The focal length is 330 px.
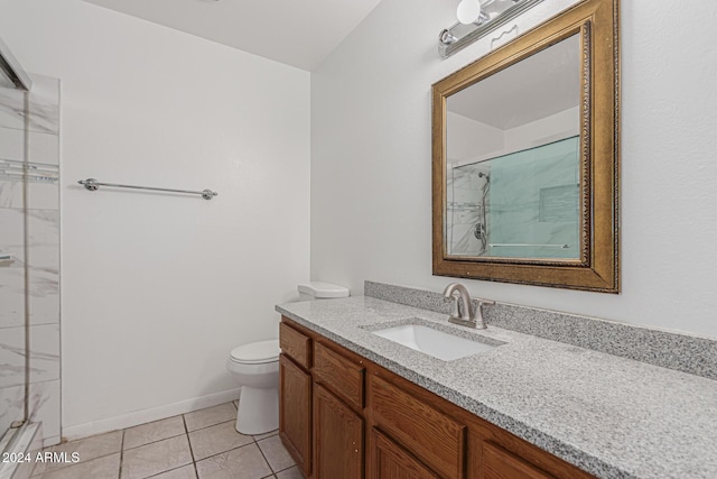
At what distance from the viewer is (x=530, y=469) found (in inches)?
24.0

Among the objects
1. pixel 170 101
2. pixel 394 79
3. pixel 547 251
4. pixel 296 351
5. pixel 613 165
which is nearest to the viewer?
pixel 613 165

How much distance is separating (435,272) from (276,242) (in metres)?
1.44

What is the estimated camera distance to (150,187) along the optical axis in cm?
210

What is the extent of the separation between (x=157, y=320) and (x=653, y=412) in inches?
94.7

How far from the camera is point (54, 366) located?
1.84m

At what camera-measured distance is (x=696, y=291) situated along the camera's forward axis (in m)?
0.83

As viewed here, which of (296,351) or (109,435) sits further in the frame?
(109,435)

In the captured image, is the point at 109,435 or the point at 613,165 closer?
the point at 613,165

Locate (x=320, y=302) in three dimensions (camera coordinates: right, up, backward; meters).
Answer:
(-0.20, -0.34, -1.81)

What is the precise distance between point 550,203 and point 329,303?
1.14 metres

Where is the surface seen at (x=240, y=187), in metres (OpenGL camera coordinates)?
(-0.86, 0.38, -2.43)

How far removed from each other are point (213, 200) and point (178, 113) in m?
0.60

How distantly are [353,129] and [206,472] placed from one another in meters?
2.07

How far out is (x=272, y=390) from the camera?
2031mm

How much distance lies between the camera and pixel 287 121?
2.63m

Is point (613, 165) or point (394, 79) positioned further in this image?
point (394, 79)

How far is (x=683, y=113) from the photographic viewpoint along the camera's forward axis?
852mm

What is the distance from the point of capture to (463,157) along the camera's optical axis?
146 cm

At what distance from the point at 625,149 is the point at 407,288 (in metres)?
1.05

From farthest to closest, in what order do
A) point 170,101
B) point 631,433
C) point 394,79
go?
point 170,101
point 394,79
point 631,433

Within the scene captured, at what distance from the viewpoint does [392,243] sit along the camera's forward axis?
1.85 metres

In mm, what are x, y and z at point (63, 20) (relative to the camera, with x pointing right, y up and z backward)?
(-1671, 1237, -1882)
